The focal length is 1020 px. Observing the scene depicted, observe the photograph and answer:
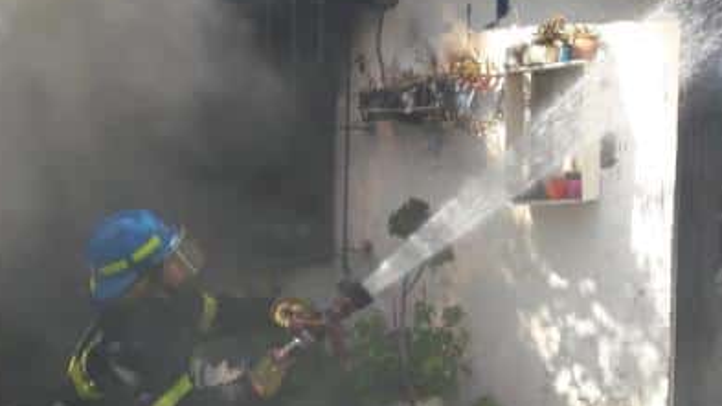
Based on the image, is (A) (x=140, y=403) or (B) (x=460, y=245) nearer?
(A) (x=140, y=403)

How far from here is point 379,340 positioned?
657cm

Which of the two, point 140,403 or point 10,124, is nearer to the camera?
point 140,403

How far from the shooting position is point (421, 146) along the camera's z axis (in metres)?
7.25

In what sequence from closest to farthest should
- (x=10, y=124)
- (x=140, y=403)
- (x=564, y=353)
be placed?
(x=140, y=403) → (x=564, y=353) → (x=10, y=124)

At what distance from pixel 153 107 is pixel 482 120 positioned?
248 cm

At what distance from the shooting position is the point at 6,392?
775cm

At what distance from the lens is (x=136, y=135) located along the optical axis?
7.59 meters

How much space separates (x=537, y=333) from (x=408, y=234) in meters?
1.16

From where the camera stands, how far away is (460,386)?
6.97m

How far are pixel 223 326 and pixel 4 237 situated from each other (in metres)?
2.17

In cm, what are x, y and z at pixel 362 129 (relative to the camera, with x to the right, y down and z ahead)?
(1, -55, 768)

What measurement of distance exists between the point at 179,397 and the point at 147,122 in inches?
112

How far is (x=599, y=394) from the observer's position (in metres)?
6.19

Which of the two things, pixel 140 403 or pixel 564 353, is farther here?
pixel 564 353

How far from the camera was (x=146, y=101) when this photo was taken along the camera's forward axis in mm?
7551

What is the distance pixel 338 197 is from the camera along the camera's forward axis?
7.89 m

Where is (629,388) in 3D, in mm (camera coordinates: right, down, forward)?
(1611, 1115, 6040)

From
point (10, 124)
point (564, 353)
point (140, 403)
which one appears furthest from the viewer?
point (10, 124)

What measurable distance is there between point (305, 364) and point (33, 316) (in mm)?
2403

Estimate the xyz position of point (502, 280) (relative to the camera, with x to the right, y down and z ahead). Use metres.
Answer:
(0.95, 0.52, 6.77)

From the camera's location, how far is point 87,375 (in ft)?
17.4

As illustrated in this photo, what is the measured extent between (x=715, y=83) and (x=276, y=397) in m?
3.34
